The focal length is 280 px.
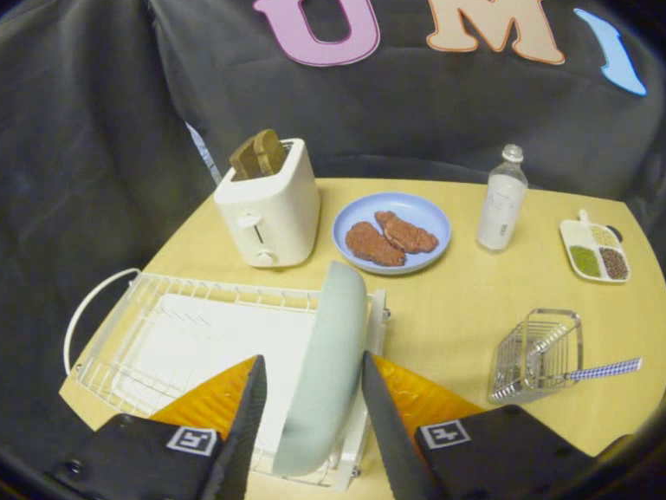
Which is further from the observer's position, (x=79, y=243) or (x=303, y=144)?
(x=79, y=243)

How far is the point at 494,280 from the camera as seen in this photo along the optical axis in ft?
1.29

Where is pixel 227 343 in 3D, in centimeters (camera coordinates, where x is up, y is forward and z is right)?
(-15.8, 37.4, -15.2)

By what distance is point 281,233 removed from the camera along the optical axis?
43.6 centimetres

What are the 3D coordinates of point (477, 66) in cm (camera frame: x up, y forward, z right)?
(48.8, 45.8, 34.9)

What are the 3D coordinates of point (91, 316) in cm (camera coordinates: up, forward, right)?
(-22.8, 58.3, -70.1)

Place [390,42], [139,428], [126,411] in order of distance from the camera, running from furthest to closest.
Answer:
[390,42] > [126,411] > [139,428]

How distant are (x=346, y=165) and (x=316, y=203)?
0.32 metres

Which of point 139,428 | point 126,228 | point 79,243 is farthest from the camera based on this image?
point 126,228

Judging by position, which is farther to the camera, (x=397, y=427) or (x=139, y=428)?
(x=397, y=427)

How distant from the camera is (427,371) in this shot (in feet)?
1.03

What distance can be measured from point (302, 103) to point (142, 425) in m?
0.82

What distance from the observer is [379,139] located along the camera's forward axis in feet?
2.36

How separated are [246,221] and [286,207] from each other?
0.211ft

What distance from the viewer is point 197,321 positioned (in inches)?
16.07

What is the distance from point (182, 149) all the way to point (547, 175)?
1139 millimetres

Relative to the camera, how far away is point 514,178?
33.7 cm

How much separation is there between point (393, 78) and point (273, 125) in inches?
15.24

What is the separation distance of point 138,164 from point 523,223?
3.446ft

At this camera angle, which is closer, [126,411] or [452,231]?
[126,411]

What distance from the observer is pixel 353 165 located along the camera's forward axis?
810mm

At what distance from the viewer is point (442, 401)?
0.09m

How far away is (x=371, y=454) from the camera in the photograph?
23.2 cm
